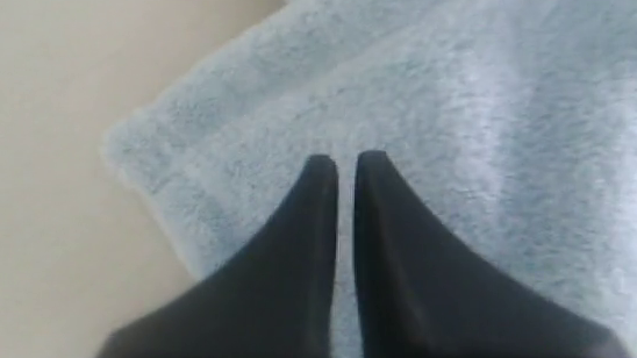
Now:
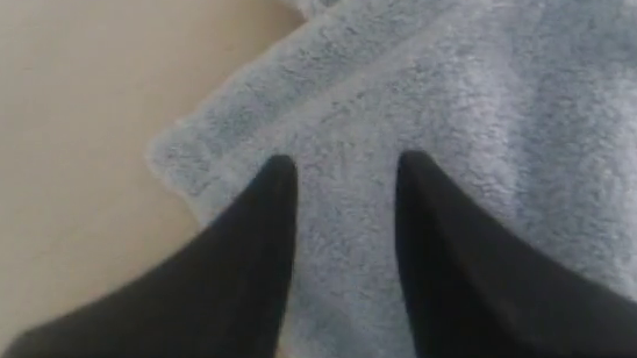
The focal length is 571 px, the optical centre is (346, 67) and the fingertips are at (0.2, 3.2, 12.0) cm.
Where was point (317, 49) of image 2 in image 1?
[298, 37]
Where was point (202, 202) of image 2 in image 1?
[161, 201]
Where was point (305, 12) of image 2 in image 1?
out of view
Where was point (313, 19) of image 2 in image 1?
[295, 1]
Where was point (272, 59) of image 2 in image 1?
[246, 46]
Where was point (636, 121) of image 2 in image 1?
out of view
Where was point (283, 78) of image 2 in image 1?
[256, 68]
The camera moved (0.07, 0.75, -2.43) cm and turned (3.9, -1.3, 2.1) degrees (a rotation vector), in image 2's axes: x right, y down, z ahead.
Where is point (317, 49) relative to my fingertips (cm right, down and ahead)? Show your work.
Same point in image 1: (298, 37)
Lens distortion: small
With the camera's turn undone = (298, 37) rotated by (-3.9, 1.3, -2.1) degrees = (311, 77)
Shift in y = 77 − 49 = 28 px
Pixels from centre = 77 − 67 = 10 px
Depth = (focal length × move down − pixels from centre × move ahead) / shift = (571 × 0.75 − 10 × (-2.43)) / 28 = (428.25 − (-24.3)) / 28 = 452.55 / 28 = 16.2 cm
Right of the camera = (x − centre x) × depth / focal length = (317 − 346) × 16.2 / 571 = -0.8 cm
Down from the camera = (y − centre y) × depth / focal length = (49 − 67) × 16.2 / 571 = -0.5 cm
Offset = (right, down, depth) − fingertips = (-0.8, -0.5, 16.2) − (0.2, 3.2, 12.0) = (-1.0, -3.7, 4.2) cm
Would closing now pinch that exact spot? no
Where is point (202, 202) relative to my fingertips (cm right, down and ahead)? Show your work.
Same point in image 1: (161, 201)
Lens distortion: small
With the camera's turn undone = (161, 201) rotated by (-3.9, 1.3, -2.1) degrees = (178, 248)
Shift in y = 248 − 202 = 46 px
Pixels from centre = 248 − 67 = 181 px
Depth = (focal length × move down − pixels from centre × move ahead) / shift = (571 × 0.75 − 181 × (-2.43)) / 46 = (428.25 − (-439.83)) / 46 = 868.08 / 46 = 18.9 cm
Right of the camera = (x − centre x) × depth / focal length = (202 − 346) × 18.9 / 571 = -4.8 cm
Down from the camera = (y − centre y) × depth / focal length = (202 − 67) × 18.9 / 571 = 4.5 cm
Offset = (right, down, depth) − fingertips = (-4.8, 4.5, 18.9) − (0.2, 3.2, 12.0) = (-5.0, 1.3, 6.9) cm
Would closing now pinch that exact spot? no
